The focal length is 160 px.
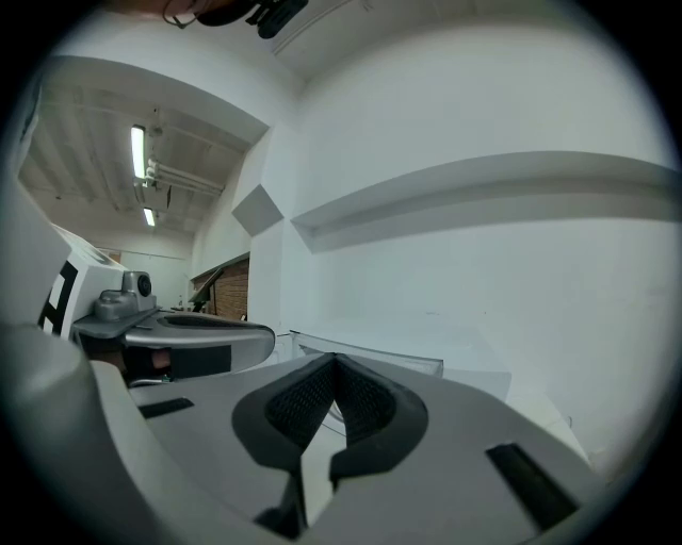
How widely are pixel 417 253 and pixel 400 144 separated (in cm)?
39.9

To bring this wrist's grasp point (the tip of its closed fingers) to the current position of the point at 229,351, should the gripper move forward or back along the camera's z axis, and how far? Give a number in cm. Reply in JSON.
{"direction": "back", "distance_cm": 2.2}

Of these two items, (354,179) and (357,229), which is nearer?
(354,179)

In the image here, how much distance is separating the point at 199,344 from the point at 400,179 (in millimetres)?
590

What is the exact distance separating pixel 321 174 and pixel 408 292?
0.632 meters

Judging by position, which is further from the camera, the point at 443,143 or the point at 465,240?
the point at 465,240

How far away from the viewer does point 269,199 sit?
0.698m

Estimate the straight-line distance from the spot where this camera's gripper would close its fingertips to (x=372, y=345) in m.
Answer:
0.211

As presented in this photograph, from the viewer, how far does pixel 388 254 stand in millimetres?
619

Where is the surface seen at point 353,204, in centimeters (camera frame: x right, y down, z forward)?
(4.9, -27.9, 64.6)

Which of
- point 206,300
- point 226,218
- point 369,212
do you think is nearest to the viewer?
point 369,212

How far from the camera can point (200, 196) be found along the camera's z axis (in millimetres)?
2180

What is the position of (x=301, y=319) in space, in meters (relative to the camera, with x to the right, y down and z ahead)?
(-0.201, 0.242, 0.768)

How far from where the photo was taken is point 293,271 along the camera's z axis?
2.511 ft

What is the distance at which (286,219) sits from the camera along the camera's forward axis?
0.754 meters

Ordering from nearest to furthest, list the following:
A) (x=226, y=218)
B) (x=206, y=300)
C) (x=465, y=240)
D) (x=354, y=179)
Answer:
(x=465, y=240) → (x=354, y=179) → (x=206, y=300) → (x=226, y=218)

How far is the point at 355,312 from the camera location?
2.223ft

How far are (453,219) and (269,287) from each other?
846 millimetres

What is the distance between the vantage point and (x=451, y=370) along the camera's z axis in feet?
0.544

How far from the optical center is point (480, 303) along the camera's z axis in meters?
0.413

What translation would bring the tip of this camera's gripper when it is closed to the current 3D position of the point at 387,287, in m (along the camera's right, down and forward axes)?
(0.184, 0.012, 0.501)

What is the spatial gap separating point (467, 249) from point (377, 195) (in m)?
0.374

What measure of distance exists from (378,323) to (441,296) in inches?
10.06

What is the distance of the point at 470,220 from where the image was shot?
0.450 metres

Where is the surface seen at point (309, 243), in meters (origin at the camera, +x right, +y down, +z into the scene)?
(-0.175, -0.154, 0.863)

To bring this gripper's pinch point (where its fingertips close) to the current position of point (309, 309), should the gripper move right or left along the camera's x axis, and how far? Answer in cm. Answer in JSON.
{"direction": "left", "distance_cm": 16.0}

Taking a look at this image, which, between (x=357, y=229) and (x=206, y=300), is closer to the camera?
(x=357, y=229)
